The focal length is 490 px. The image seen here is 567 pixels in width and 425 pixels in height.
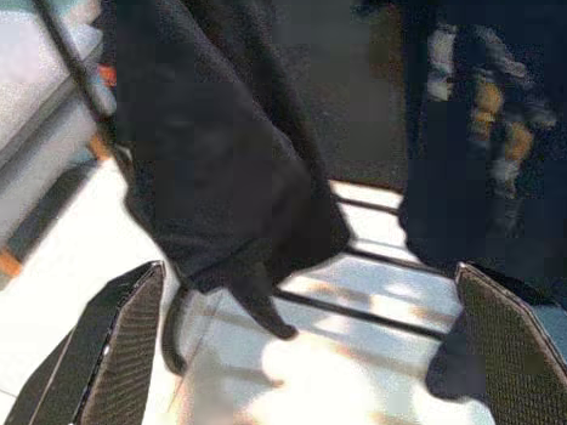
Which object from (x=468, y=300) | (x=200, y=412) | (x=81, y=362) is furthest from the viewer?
(x=200, y=412)

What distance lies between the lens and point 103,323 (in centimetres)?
8.2

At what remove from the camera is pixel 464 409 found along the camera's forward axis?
757mm

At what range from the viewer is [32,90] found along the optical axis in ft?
3.149

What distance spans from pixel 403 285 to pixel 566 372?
0.849 metres

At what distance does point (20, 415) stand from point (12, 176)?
3.587ft

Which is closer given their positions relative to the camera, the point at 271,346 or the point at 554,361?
the point at 554,361

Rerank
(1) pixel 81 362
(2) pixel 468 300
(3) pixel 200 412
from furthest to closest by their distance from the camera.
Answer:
(3) pixel 200 412 > (2) pixel 468 300 > (1) pixel 81 362

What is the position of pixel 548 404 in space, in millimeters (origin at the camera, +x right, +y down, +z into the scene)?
(41, 30, 77)

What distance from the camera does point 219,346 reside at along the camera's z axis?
86.8 cm

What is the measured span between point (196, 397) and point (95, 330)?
2.623ft

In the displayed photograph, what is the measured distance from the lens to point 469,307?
4.38 inches

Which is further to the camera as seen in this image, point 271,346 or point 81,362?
point 271,346

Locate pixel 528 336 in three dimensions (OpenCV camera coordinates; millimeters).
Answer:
(41, 21, 84)

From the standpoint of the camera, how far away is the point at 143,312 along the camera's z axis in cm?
9.5

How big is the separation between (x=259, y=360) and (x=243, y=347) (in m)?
0.036

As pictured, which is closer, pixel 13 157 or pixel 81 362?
pixel 81 362

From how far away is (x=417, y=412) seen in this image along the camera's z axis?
762mm

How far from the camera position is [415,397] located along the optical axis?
0.775 m

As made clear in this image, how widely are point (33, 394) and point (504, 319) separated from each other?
0.266ft

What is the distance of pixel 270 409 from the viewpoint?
0.792 meters

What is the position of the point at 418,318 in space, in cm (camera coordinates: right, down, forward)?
(23.1, 18.2, 85.5)

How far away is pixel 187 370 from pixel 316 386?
22.3 centimetres
